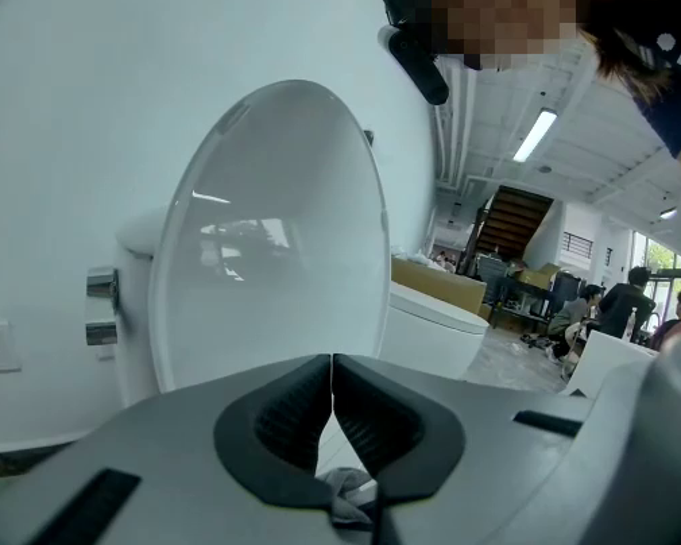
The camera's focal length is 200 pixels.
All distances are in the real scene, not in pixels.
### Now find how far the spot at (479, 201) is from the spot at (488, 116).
2.07 meters

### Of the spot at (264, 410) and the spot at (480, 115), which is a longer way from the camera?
the spot at (480, 115)

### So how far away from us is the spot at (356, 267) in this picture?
0.33 meters

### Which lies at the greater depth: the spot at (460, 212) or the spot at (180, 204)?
the spot at (460, 212)

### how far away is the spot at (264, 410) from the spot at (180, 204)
0.11 meters

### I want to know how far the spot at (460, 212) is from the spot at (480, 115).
2.21 meters

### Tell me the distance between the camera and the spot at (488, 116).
2.10 meters

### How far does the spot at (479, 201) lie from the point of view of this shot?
3.85 meters

